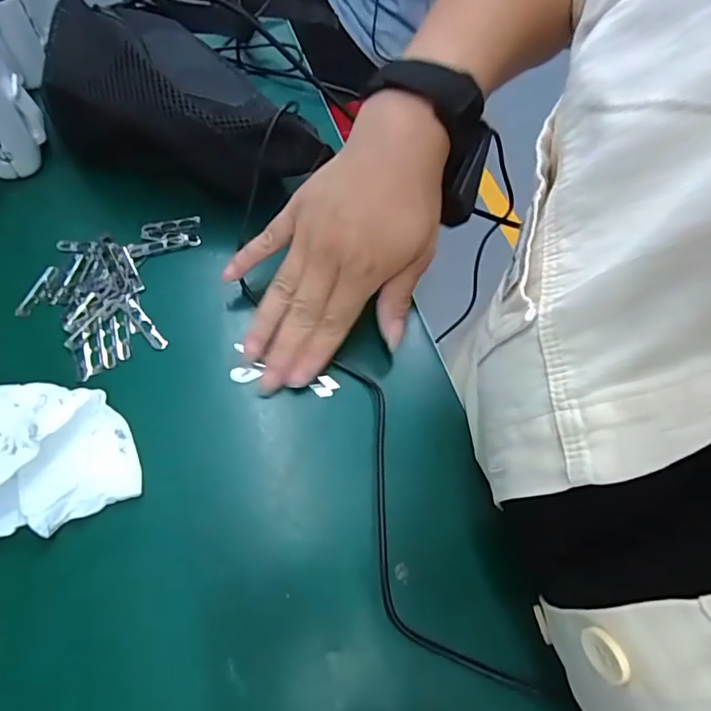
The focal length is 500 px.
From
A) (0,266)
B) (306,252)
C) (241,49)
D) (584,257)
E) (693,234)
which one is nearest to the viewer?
(693,234)

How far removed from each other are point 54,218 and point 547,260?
0.382 m

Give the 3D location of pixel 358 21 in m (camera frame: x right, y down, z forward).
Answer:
(0.004, -0.507, 0.741)

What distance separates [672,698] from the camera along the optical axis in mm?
153

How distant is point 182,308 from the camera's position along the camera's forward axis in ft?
1.103

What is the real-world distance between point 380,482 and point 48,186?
0.355 meters

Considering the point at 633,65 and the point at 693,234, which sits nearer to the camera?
the point at 693,234

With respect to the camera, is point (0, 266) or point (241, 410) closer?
point (241, 410)

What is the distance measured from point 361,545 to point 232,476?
0.265 ft

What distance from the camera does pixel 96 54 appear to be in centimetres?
36.9

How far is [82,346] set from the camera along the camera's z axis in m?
0.315

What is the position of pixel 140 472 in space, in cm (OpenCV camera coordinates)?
(-12.2, 6.6, 28.1)

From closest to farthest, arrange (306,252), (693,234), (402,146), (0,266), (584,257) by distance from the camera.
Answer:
1. (693,234)
2. (584,257)
3. (402,146)
4. (306,252)
5. (0,266)

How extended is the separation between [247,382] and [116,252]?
144mm

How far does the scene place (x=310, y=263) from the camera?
0.987 ft

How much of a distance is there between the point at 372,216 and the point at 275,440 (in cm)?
14.2

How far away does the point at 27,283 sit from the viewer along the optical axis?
0.371 m

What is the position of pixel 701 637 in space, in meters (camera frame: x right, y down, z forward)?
(0.091, 0.074, 0.148)

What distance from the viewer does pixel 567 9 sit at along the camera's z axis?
1.036 feet

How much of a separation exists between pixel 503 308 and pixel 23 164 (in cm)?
38.3

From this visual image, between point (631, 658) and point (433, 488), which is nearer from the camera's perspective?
point (631, 658)

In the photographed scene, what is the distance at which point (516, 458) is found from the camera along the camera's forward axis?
0.195 m

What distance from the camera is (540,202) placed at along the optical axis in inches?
8.23
